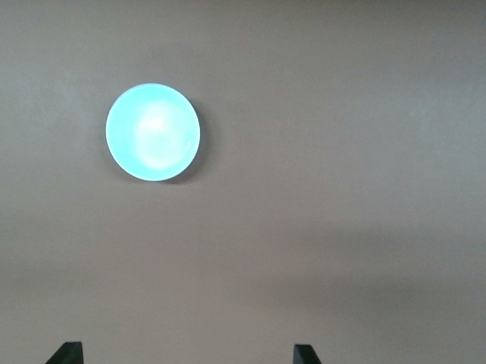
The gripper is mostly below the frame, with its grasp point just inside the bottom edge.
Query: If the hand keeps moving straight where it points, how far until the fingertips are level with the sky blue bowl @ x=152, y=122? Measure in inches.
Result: 13.3in
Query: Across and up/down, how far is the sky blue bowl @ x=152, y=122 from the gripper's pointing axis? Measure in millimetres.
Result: 71mm to the left and 158mm up
